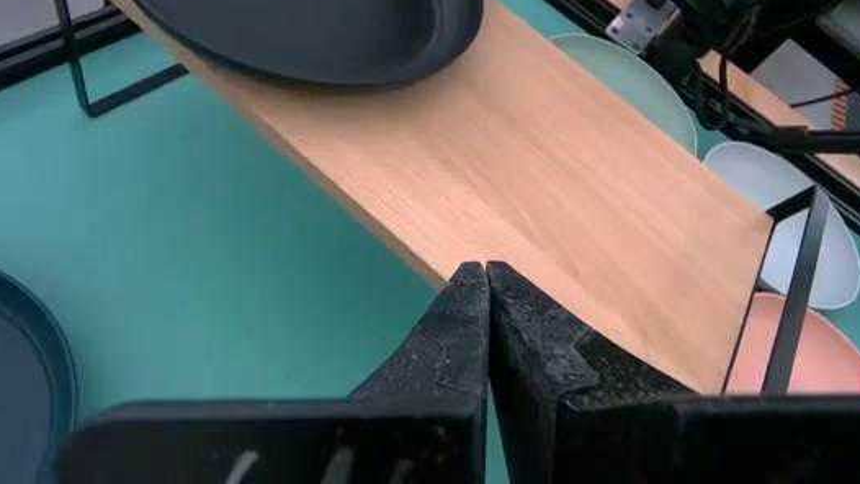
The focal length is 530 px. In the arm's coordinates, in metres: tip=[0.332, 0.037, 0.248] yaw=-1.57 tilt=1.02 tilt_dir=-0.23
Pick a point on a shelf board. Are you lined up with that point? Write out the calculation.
Shelf board: pixel (571, 175)
Going straight down, the gripper lands at: (302, 472)
Error right in the image: about 0.103 m
Error up in the image: about 0.131 m
Image right, in the arm's axes = (cos(yaw), sin(yaw)) = (cos(-1.57), sin(-1.57)) = (0.001, -1.000)
Image up, in the arm's axes = (-sin(yaw), cos(yaw)) = (1.000, 0.001)
Move = error right * image right + error up * image up = 0.103 * (0.001, -1.000) + 0.131 * (1.000, 0.001) = (0.131, -0.103) m
New position = tip + move = (0.332, 0.037) + (0.131, -0.103) = (0.463, -0.066) m
Distance to move = sqrt(0.131^2 + (-0.103)^2) = 0.167 m
Lined up (within 0.02 m)? 0.167 >= 0.02, so no
